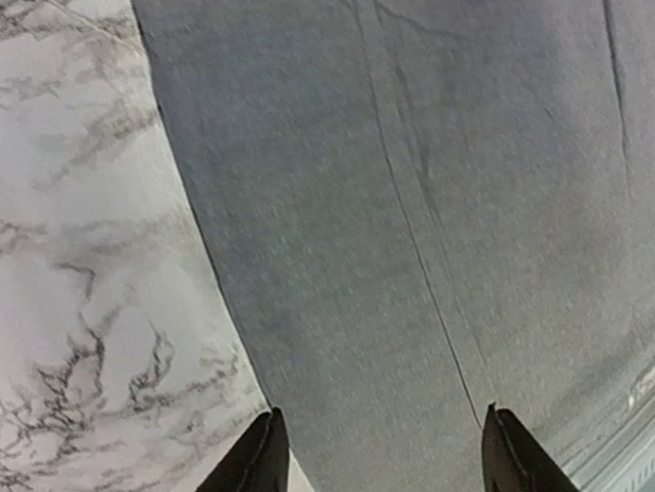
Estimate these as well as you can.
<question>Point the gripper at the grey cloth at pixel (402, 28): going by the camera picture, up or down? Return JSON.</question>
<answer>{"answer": "up"}</answer>
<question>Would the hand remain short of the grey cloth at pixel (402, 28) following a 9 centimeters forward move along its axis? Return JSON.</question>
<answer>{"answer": true}</answer>
